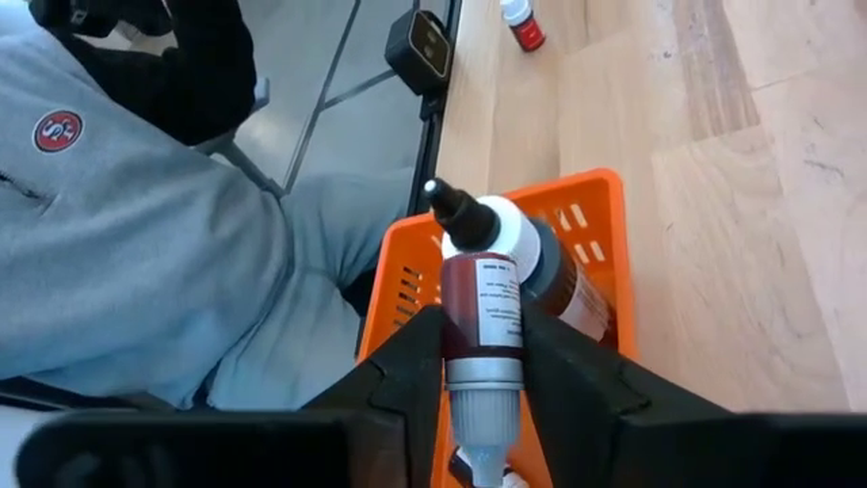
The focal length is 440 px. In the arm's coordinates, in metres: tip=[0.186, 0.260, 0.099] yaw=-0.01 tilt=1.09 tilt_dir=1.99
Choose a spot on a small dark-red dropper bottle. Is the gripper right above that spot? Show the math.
Small dark-red dropper bottle: at (482, 305)
Where the gripper would land: (477, 321)
Offset right in the picture ≈ 0.010 m
Offset up in the picture ≈ -0.003 m
Picture right, in the arm's axes = (cos(yaw), sin(yaw)) = (cos(-0.01), sin(-0.01)) = (1.000, -0.010)
Picture up, in the arm's axes = (-sin(yaw), cos(yaw)) = (0.010, 1.000)
Move = offset right × picture right + offset up × picture up = 0.010 × (1.000, -0.010) + (-0.003) × (0.010, 1.000) = (0.010, -0.003) m
Goal = tip + move = (0.186, 0.260) + (0.010, -0.003) = (0.196, 0.257) m
Distance to move = √(0.010² + (-0.003)²) = 0.010 m
Lined up (within 0.02 m)? 0.010 < 0.02, so yes
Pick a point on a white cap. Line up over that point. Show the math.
White cap: at (484, 405)
Where the gripper would land: (477, 321)
Offset right in the picture ≈ 0.005 m
Offset up in the picture ≈ -0.022 m
Picture right, in the arm's axes = (cos(yaw), sin(yaw)) = (cos(-0.01), sin(-0.01)) = (1.000, -0.010)
Picture up, in the arm's axes = (-sin(yaw), cos(yaw)) = (0.010, 1.000)
Move = offset right × picture right + offset up × picture up = 0.005 × (1.000, -0.010) + (-0.022) × (0.010, 1.000) = (0.005, -0.022) m
Goal = tip + move = (0.186, 0.260) + (0.005, -0.022) = (0.191, 0.238) m
Distance to move = √(0.005² + (-0.022)²) = 0.023 m
Already lined up (within 0.02 m)? 0.023 ≥ 0.02, so no
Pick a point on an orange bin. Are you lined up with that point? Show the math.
Orange bin: at (595, 204)
Where the gripper would land: (477, 321)
Offset right in the picture ≈ 0.020 m
Offset up in the picture ≈ 0.065 m
Picture right, in the arm's axes = (cos(yaw), sin(yaw)) = (cos(-0.01), sin(-0.01)) = (1.000, -0.010)
Picture up, in the arm's axes = (-sin(yaw), cos(yaw)) = (0.010, 1.000)
Move = offset right × picture right + offset up × picture up = 0.020 × (1.000, -0.010) + 0.065 × (0.010, 1.000) = (0.021, 0.065) m
Goal = tip + move = (0.186, 0.260) + (0.021, 0.065) = (0.207, 0.325) m
Distance to move = √(0.021² + 0.065²) = 0.068 m
Lined up (within 0.02 m)? 0.068 ≥ 0.02, so no
